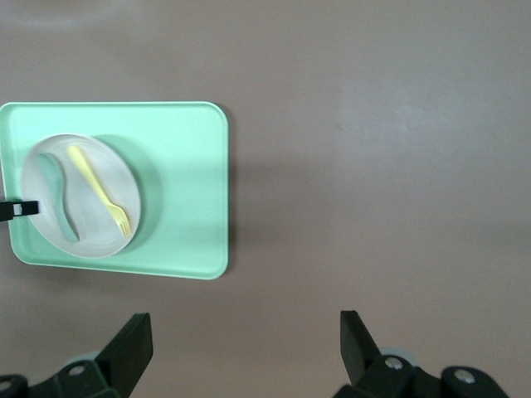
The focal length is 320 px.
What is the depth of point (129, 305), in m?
0.54
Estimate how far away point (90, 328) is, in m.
0.56
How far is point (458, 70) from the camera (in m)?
0.40
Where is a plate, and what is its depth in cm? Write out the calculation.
Pixel: (91, 232)
Endpoints: (55, 135), (107, 256)
Size in pixels = sqrt((107 - 55)**2 + (256 - 135)**2) = 132 px
Actual size ~ 20.2 cm
Depth = focal length * actual size / size in pixels = 320 * 20.2 / 132 = 49.0 cm
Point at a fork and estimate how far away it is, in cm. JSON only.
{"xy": [99, 190], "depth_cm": 49.6}
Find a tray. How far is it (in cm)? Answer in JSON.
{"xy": [182, 191], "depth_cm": 48.6}
